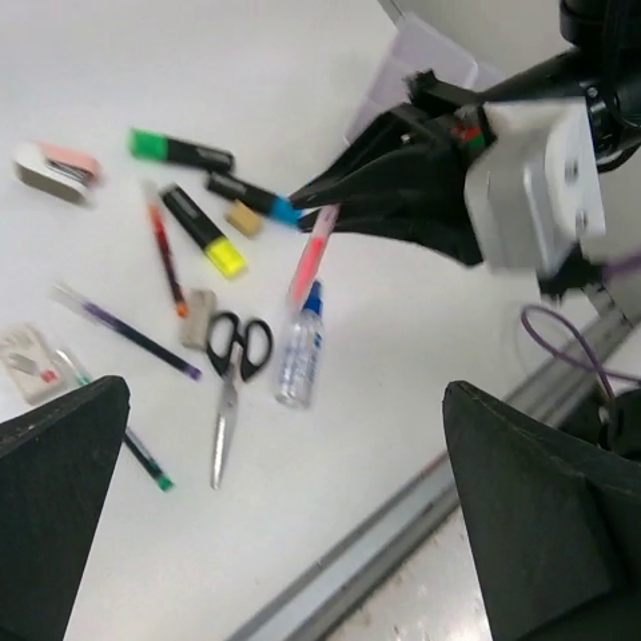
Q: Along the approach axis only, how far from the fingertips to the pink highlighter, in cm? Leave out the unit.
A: 15.2
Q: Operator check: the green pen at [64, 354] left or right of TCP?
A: left
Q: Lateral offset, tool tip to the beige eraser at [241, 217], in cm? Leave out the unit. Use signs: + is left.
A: 5.8
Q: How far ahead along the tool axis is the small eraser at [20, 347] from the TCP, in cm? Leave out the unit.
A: 15.9
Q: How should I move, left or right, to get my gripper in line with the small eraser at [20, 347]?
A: left
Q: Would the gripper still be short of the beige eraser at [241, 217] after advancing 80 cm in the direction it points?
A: Nope.
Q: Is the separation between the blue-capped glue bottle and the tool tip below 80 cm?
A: Yep.
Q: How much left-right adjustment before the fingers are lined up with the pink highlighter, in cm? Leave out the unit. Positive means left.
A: -1.8
